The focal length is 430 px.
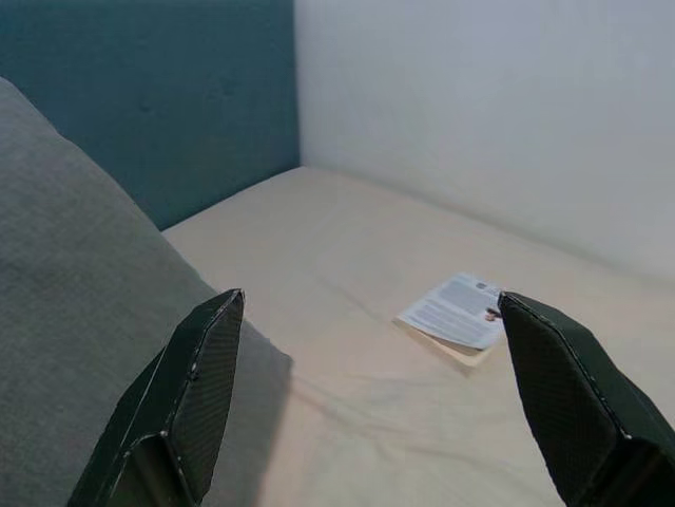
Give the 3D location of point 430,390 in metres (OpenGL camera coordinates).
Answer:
(0.121, -0.186, -0.555)

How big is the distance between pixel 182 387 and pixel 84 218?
20.6cm

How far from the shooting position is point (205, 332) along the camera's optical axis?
0.09 meters

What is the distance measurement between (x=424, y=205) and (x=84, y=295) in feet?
2.70

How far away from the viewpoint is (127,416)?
0.229ft

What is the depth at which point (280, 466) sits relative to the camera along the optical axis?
1.533 ft

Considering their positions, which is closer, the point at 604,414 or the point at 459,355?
the point at 604,414

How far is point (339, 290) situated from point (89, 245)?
1.703 feet

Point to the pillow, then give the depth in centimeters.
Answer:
(85, 350), 21.7 centimeters

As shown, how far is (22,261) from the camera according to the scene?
0.21 metres

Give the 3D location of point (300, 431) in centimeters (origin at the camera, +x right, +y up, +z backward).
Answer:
(-4.4, -21.7, -50.3)

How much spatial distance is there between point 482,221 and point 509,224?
57 mm

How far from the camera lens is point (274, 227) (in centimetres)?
89.6

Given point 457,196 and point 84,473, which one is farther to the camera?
point 457,196

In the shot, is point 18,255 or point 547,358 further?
point 18,255

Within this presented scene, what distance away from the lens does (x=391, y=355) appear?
23.77 inches

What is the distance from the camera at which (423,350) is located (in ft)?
2.02

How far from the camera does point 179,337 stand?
3.41 inches
